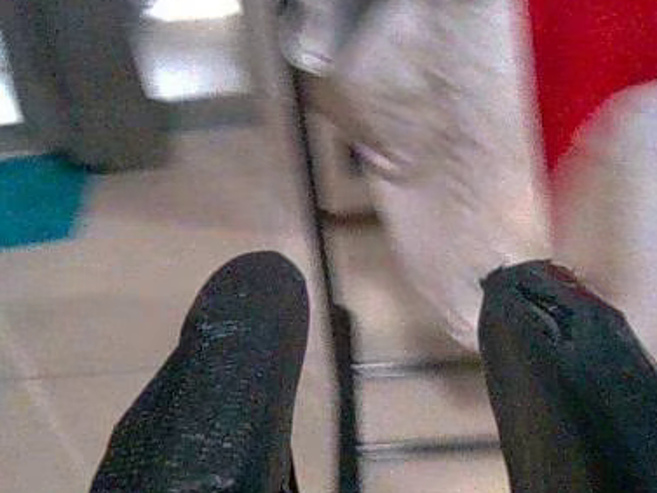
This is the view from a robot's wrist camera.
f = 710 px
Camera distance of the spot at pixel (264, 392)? approximately 6.7 cm
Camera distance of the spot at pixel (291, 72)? approximately 63.6 cm
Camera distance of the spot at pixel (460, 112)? approximately 53.6 cm
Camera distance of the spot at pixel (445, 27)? approximately 50.2 cm
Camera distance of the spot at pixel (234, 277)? approximately 8.8 cm
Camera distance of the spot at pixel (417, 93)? approximately 55.8 cm
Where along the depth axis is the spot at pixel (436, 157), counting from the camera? approximately 57.7 cm
